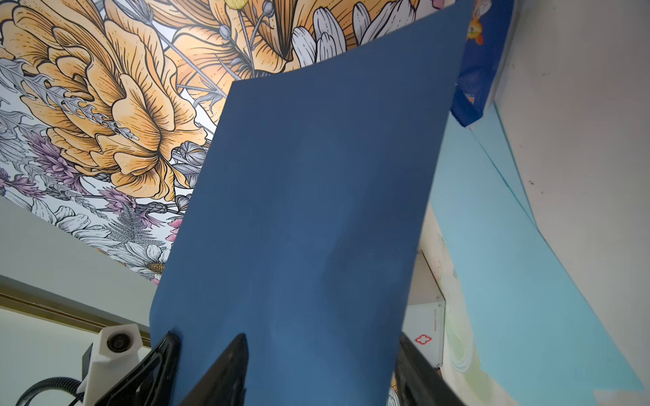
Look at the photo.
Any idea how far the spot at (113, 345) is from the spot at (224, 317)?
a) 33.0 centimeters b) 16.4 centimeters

b)

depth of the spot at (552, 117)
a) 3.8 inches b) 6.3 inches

b)

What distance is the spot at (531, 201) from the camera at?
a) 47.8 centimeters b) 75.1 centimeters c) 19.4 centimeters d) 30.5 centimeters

c)

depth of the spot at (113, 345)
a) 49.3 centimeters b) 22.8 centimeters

b)

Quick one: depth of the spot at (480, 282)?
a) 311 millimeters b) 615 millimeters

a)

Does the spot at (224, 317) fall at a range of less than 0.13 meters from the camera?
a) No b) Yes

a)

